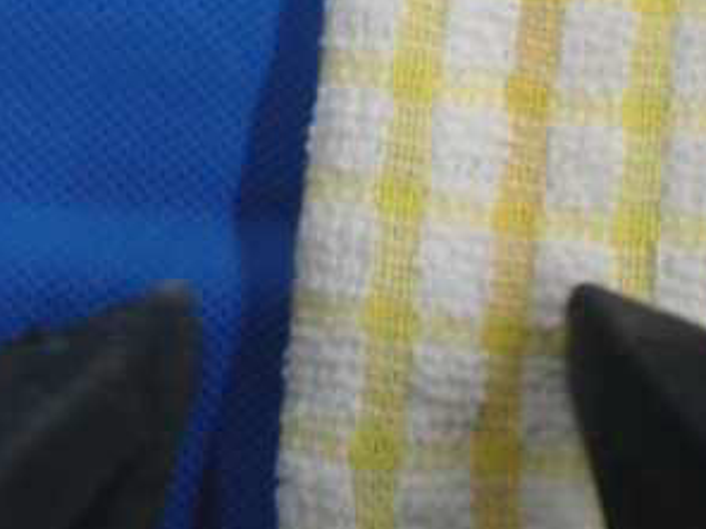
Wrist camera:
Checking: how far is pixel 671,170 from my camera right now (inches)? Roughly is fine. Around 6 inches.
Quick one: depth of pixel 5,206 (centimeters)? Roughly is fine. The depth is 16 centimeters.
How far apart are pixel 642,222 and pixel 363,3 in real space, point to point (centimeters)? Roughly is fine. Somewhere around 4 centimeters.
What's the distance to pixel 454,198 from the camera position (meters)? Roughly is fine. Roughly 0.16 meters.
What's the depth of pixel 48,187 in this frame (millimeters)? 165 millimeters.
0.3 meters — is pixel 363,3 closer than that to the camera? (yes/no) Yes
